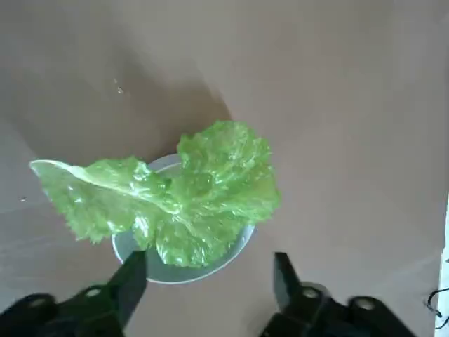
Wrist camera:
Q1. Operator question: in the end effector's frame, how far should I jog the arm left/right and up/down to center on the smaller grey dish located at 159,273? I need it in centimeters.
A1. 5.0 centimeters to the left and 4.6 centimeters down.

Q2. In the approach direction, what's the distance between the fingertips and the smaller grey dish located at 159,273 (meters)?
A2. Approx. 0.072 meters.

